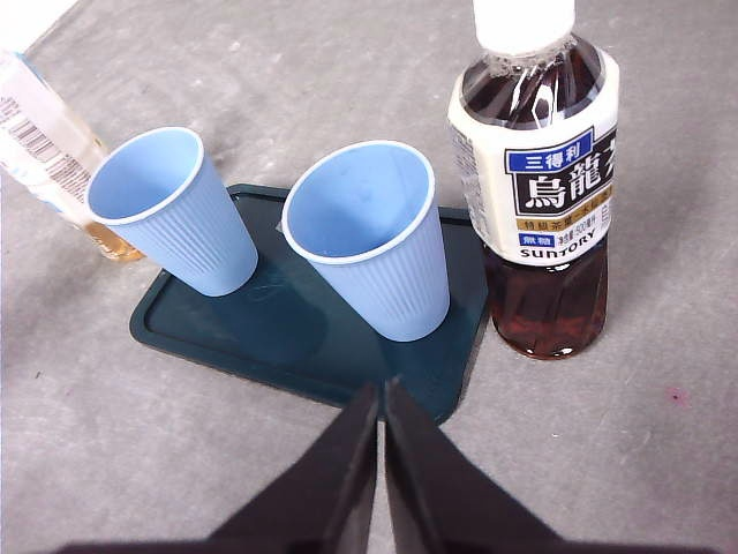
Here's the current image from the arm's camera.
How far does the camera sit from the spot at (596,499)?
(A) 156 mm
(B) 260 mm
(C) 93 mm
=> (B) 260 mm
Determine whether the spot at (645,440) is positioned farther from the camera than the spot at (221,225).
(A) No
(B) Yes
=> (A) No
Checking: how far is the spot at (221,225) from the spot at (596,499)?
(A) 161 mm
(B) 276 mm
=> (B) 276 mm
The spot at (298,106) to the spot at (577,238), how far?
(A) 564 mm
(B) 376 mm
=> (B) 376 mm
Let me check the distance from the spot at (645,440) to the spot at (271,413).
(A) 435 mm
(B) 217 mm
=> (B) 217 mm
